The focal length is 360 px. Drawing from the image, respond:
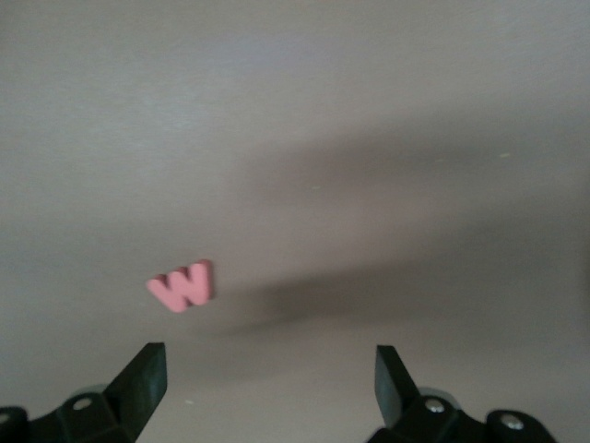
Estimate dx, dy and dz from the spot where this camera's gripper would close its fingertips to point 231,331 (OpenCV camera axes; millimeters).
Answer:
(-29, 7, 53)

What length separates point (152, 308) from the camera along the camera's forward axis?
8.50 inches

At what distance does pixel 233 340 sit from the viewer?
0.219m

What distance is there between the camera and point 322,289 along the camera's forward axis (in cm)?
20.7

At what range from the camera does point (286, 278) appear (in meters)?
0.207

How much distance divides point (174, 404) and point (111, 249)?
111mm

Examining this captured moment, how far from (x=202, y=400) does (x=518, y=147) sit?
240mm

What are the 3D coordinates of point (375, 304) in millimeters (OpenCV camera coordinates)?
(46, 47, 208)

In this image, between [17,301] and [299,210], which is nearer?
[299,210]

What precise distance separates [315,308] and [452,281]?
8.0 centimetres

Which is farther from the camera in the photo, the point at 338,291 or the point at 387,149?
the point at 338,291

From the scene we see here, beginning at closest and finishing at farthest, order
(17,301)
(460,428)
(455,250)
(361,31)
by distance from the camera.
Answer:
(460,428), (361,31), (455,250), (17,301)

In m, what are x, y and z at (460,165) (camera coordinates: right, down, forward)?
(0.086, -0.030, 0.187)

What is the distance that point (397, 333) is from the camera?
8.37 inches

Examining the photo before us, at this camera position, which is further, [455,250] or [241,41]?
[455,250]

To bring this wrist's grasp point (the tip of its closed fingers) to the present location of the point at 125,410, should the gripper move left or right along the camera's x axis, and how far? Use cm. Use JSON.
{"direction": "left", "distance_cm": 4.5}

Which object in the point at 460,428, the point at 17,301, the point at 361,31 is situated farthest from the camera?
the point at 17,301

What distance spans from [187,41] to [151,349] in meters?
0.146

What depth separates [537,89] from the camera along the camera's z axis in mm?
176

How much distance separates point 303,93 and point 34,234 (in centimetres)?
17.6

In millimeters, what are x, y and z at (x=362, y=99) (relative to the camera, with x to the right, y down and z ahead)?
(33, -63, 181)

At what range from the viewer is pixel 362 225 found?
197 millimetres

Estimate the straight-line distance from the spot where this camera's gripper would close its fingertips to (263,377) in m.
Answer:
0.072

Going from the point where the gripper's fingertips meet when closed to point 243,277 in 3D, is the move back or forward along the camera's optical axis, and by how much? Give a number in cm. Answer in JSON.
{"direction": "forward", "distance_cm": 4.4}

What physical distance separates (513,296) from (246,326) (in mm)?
157

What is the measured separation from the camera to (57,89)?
0.187m

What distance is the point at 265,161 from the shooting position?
0.625 ft
